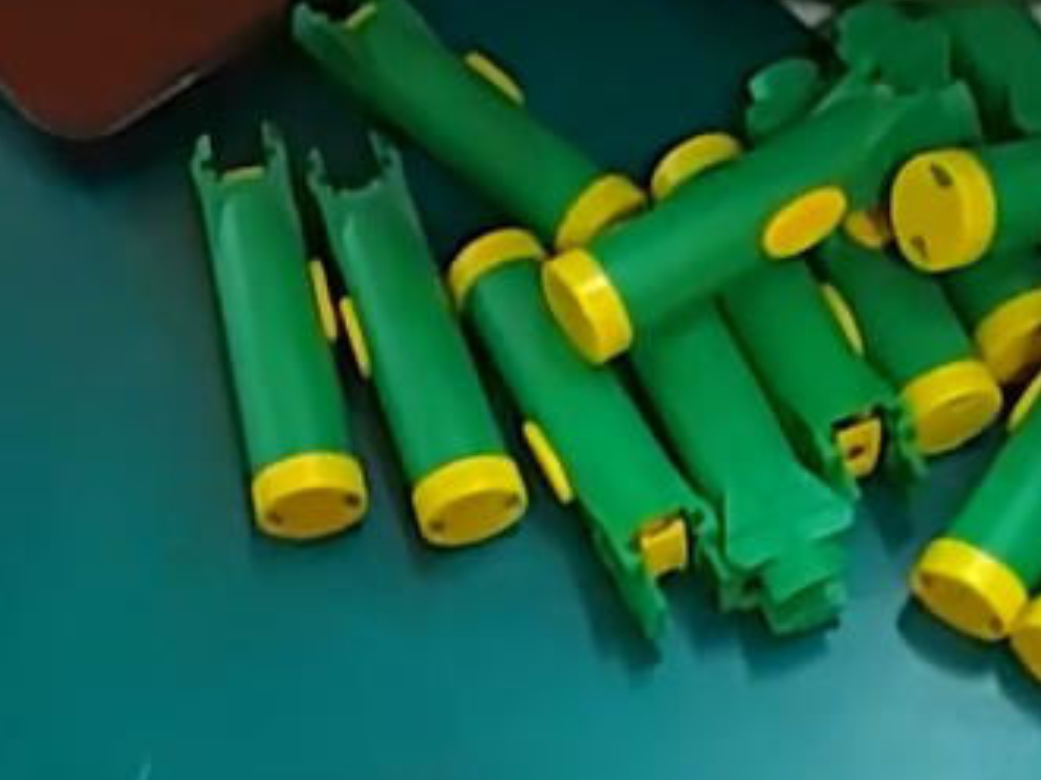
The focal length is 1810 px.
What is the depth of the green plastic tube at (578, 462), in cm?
32.0
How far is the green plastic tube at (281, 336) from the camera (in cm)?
33.4
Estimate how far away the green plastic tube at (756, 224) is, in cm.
32.1
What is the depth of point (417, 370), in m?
0.32
